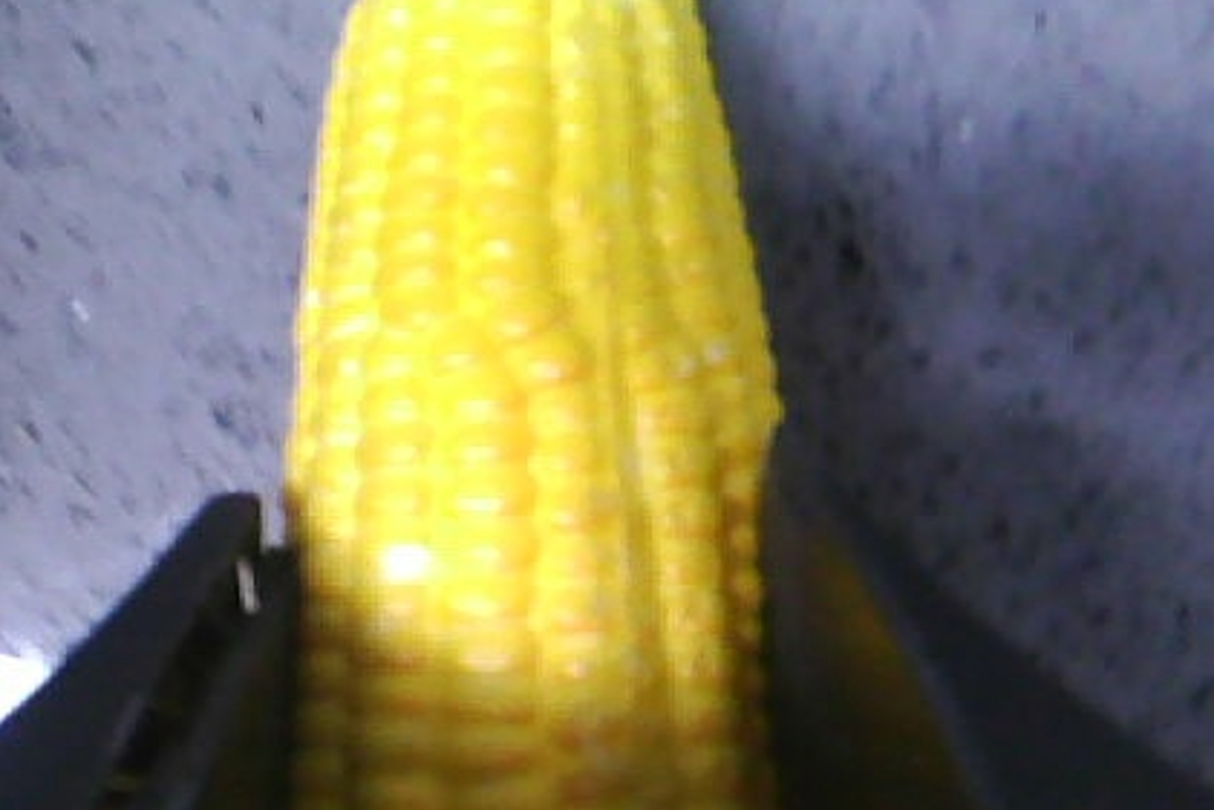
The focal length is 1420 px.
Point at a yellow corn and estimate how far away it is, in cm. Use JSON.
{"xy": [534, 410], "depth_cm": 10.2}
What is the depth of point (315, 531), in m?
0.103
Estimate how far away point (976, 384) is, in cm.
16.0
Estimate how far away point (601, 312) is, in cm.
10.9
